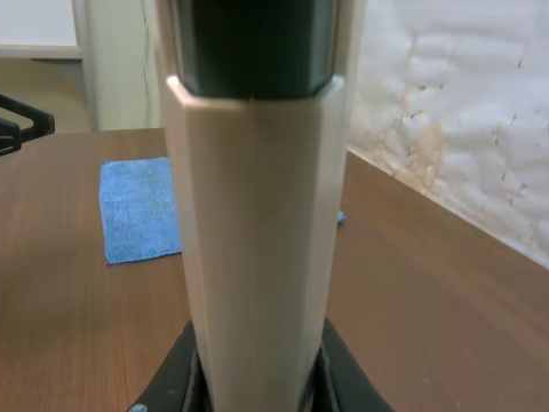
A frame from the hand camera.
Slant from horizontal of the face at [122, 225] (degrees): 0°
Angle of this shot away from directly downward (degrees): 62°
